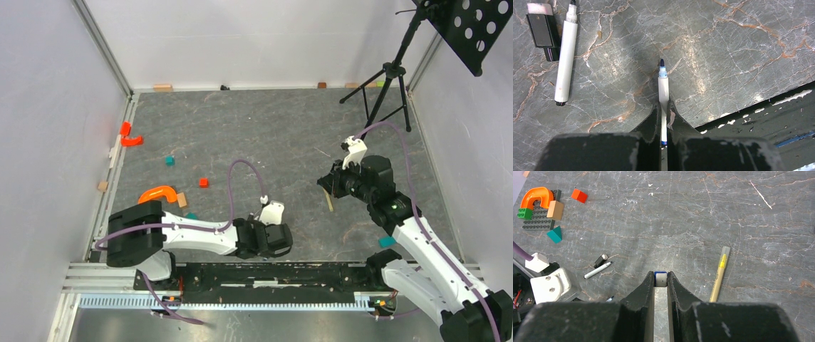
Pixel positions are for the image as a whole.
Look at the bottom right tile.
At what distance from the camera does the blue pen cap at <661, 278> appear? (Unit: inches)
5.0 in
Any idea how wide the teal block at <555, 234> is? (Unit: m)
0.032 m
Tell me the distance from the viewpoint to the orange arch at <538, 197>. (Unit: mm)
462 mm
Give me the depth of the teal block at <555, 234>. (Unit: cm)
42.2 cm
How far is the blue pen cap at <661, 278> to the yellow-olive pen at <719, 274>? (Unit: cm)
17.4 cm
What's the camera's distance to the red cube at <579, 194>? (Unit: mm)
405 mm
